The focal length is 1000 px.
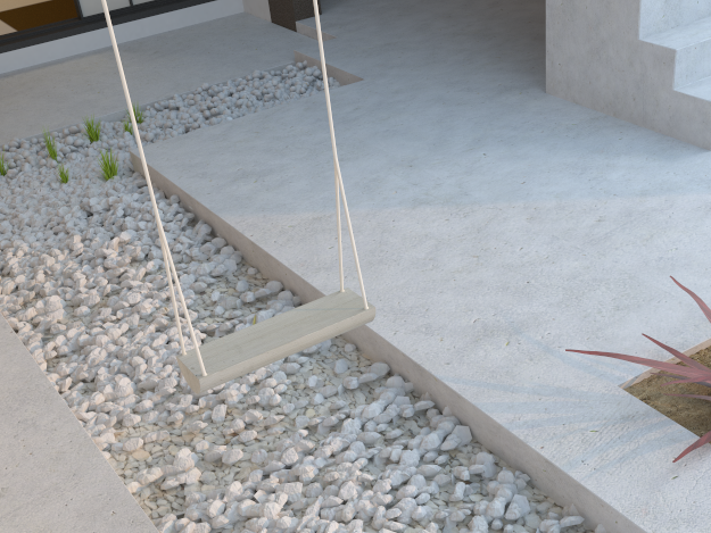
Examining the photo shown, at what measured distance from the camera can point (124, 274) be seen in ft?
11.7

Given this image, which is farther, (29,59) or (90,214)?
(29,59)

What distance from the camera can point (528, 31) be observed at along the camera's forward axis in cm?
534

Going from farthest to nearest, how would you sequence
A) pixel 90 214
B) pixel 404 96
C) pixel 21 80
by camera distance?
pixel 21 80, pixel 404 96, pixel 90 214

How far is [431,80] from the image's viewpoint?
4.83 meters

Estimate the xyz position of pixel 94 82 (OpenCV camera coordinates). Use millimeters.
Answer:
(-1370, -956, 5555)

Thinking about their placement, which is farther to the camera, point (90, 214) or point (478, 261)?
point (90, 214)

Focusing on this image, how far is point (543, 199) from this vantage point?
3578 millimetres

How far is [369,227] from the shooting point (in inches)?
139

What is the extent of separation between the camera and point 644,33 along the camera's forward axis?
3.95 meters

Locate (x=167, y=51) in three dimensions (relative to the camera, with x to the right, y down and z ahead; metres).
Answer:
(-1.05, -1.19, 5.92)

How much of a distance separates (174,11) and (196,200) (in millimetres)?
2734

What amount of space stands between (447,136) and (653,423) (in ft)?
6.66

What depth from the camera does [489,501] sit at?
2.38m

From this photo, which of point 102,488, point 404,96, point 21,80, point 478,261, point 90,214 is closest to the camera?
point 102,488

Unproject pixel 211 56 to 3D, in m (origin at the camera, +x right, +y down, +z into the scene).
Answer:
(-0.79, -1.13, 5.75)

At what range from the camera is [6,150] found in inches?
189

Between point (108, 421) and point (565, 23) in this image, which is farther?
point (565, 23)

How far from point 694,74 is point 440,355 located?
181cm

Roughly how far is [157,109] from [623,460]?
3545mm

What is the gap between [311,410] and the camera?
2800 millimetres

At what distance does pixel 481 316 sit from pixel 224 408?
0.79 metres

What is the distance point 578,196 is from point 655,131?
25.5 inches
